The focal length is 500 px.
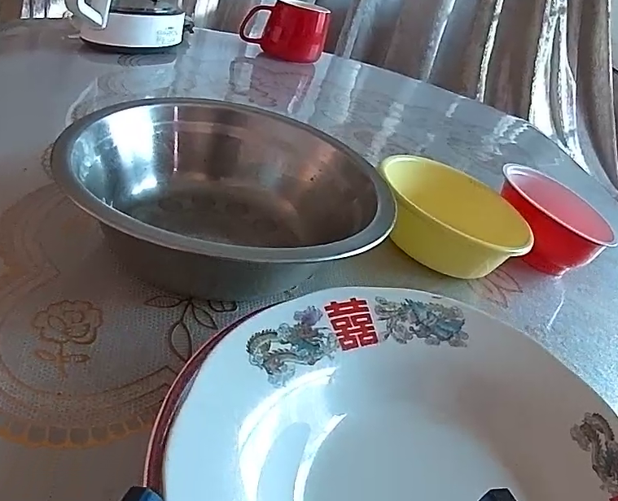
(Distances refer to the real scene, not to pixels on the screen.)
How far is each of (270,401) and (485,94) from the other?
183.9 centimetres

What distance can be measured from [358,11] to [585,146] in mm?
1059

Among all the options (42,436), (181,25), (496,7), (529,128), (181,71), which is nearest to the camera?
(42,436)

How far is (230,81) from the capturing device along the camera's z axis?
53.5cm

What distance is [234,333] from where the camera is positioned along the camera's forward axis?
167 mm

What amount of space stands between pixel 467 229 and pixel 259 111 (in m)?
0.174

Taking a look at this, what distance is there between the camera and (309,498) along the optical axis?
15.0 cm

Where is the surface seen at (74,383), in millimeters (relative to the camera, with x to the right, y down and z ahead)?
(-93, 48, 177)

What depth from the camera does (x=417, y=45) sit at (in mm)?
1745

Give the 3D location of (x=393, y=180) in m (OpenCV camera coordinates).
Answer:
(0.058, -0.050, 0.345)

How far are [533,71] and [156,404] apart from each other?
1866mm

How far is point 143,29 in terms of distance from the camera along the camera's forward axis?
1.760ft

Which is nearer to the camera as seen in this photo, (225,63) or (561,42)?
(225,63)

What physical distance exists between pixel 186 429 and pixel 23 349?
100 millimetres

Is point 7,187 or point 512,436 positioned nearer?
point 512,436

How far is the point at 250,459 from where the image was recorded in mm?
140

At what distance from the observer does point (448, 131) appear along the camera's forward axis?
0.628 m

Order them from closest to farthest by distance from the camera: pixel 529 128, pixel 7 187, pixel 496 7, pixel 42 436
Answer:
pixel 42 436
pixel 7 187
pixel 529 128
pixel 496 7

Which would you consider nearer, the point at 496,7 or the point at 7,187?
the point at 7,187

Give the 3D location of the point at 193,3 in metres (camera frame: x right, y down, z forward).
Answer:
(-0.402, -0.898, 1.601)

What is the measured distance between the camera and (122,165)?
0.260 m

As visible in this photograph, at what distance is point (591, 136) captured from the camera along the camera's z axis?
6.080ft

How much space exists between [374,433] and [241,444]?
6.2 centimetres
